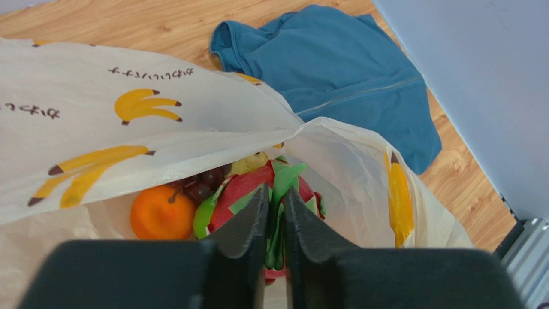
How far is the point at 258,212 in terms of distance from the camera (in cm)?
10.1

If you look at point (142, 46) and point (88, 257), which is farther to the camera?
point (142, 46)

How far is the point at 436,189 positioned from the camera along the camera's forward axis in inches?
19.70

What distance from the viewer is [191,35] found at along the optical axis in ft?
1.382

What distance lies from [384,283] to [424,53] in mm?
671

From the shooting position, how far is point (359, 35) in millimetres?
476

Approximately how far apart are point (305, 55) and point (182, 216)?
1.036ft

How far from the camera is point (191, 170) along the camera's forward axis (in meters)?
0.163

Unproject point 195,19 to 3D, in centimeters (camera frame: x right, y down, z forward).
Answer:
(-12.9, -21.4, 43.0)

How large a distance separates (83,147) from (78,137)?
0.40 inches

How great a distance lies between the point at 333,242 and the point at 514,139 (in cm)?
62.5

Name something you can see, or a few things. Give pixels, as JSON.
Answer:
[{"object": "red-pink dragon fruit", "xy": [245, 189]}, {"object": "plastic bag", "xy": [128, 135]}, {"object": "yellow lemon", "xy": [248, 164]}]

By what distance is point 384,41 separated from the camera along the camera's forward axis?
490 millimetres

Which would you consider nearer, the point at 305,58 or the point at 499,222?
the point at 305,58

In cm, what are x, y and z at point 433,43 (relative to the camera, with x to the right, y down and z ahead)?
(31.7, -23.2, 56.3)

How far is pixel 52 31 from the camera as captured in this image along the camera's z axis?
1.190 feet

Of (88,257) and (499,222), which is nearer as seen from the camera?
(88,257)

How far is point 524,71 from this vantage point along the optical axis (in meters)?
0.466
